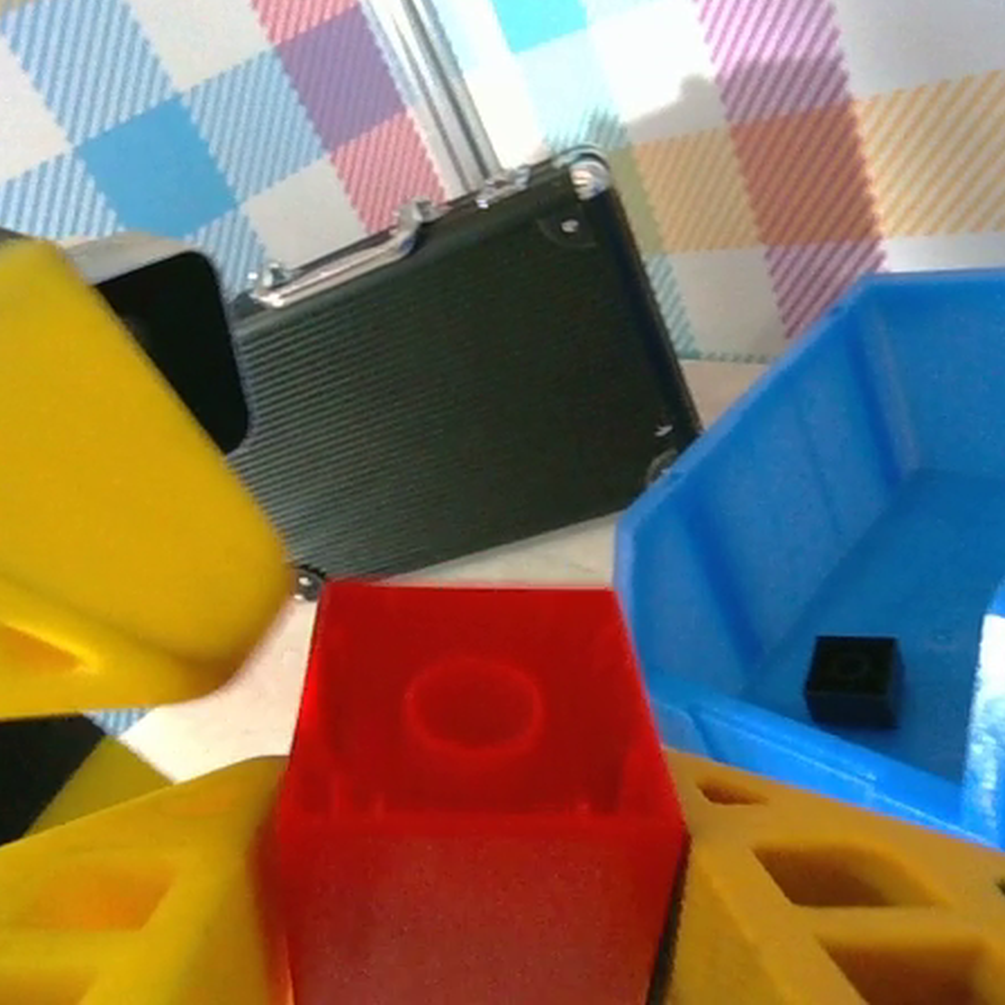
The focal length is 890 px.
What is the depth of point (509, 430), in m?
0.519
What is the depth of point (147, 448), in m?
0.069
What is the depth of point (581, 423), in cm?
51.1
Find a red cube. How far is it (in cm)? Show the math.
Pixel: (477, 837)
Endpoints: (279, 793), (675, 793)
Size in pixels = 675 − 279 = 396 px
True size ≈ 3.2 cm
Depth = focal length × true size / size in pixels = 890 × 3.2 / 396 = 7.2 cm
